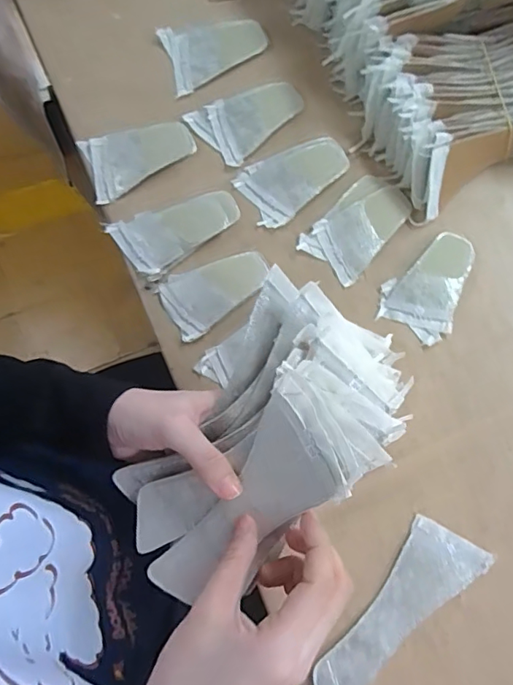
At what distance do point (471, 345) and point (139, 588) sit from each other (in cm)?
32.0

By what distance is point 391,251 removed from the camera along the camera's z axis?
17.37 inches

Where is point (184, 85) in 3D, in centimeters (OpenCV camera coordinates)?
(-6.1, -24.1, 50.9)

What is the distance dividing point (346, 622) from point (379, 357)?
0.212 meters

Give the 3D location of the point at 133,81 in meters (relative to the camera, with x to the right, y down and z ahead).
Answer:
(-0.111, -0.250, 0.530)

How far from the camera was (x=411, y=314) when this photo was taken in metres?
0.427

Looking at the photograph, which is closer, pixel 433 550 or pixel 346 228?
pixel 433 550

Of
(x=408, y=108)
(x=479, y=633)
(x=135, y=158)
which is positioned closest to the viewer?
(x=479, y=633)

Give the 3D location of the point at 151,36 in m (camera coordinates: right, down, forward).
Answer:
(-0.094, -0.293, 0.528)

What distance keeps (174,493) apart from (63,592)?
83 millimetres

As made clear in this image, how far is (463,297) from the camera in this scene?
422mm

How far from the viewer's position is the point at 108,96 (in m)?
0.530

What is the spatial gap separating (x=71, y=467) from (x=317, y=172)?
31.7 cm

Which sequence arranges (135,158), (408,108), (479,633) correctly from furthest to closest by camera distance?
(135,158), (408,108), (479,633)

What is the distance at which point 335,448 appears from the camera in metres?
0.265

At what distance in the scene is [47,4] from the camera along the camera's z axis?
54.3cm

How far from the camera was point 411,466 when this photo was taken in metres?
0.401

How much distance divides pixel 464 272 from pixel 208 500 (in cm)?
28.4

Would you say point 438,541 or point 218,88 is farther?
point 218,88

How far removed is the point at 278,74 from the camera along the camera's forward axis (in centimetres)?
50.1

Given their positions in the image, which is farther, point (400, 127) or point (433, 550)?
point (400, 127)

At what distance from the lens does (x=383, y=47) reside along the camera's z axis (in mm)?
433

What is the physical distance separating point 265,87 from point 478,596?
48.3 centimetres
